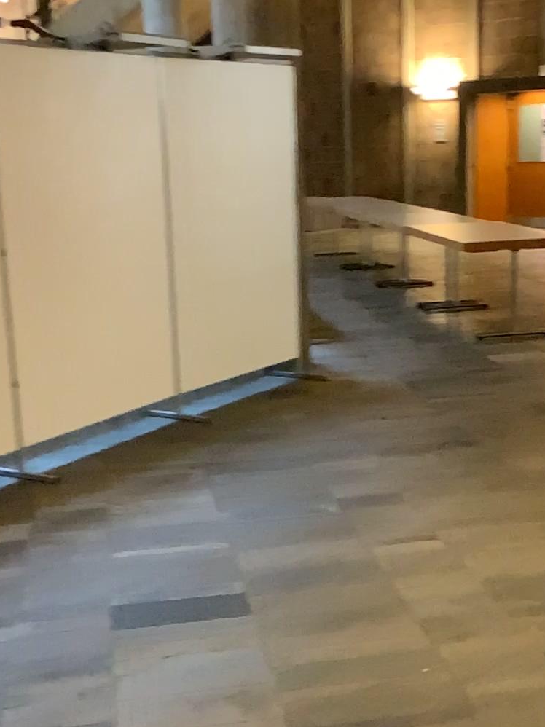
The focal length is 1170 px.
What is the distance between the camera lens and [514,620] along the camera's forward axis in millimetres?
3689

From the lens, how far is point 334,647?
354 cm

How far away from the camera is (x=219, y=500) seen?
192 inches

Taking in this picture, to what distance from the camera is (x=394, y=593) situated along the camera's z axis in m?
3.94

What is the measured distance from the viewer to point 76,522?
4741 mm

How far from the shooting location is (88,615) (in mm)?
3852
